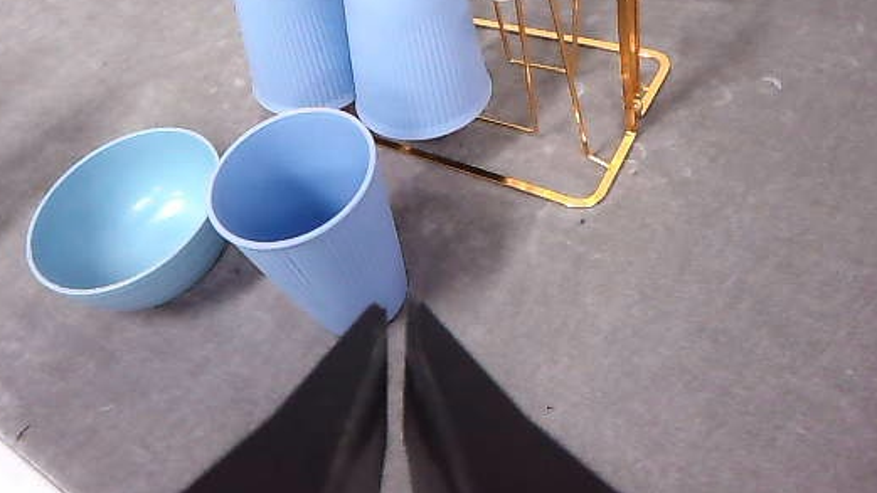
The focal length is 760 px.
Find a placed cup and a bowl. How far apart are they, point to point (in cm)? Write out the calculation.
Placed cup: at (298, 190), depth ≈ 40.1 cm
Bowl: at (122, 238), depth ≈ 48.5 cm
Difference across the image ≈ 12.8 cm
Depth difference = 48.5 - 40.1 = 8.4 cm
Straight-line distance = √(difference across the image² + depth difference²) = √(12.8² + 8.4²) = 15.3 cm
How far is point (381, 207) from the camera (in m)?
0.354
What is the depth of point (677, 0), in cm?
51.0
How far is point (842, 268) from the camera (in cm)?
36.0
